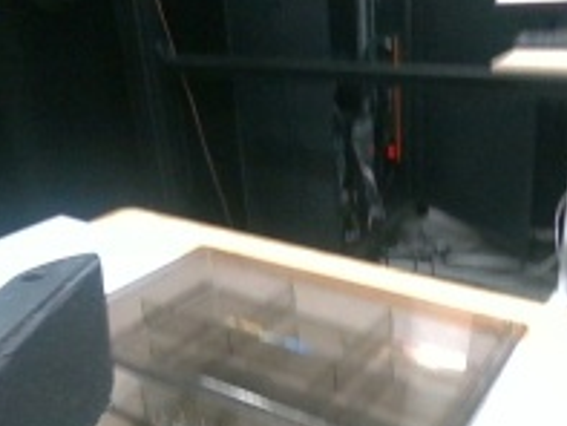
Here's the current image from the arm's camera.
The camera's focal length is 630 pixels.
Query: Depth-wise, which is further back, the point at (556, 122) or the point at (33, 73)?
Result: point at (556, 122)
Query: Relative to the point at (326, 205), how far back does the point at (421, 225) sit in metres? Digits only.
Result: 0.60
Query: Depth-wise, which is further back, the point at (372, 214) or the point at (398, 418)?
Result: point at (372, 214)
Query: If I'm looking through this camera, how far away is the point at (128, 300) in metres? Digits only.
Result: 0.38
